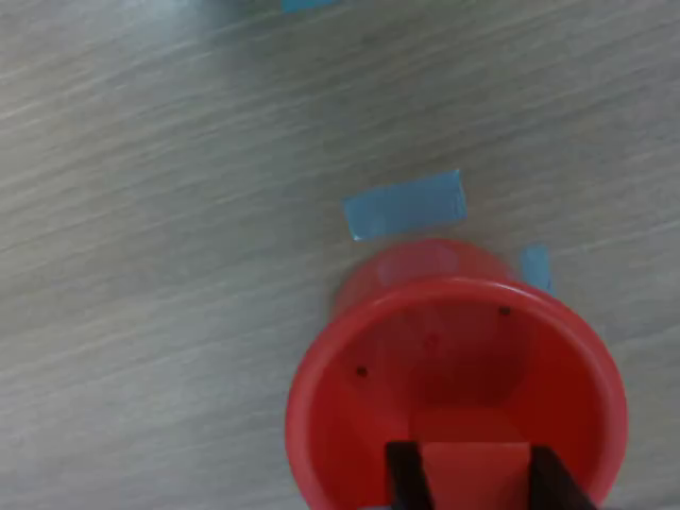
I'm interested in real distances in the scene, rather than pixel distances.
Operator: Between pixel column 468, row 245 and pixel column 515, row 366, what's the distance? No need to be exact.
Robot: 51 mm.
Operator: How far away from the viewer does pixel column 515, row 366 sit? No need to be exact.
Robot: 247 mm.
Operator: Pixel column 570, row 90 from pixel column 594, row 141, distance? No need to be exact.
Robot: 20 mm.
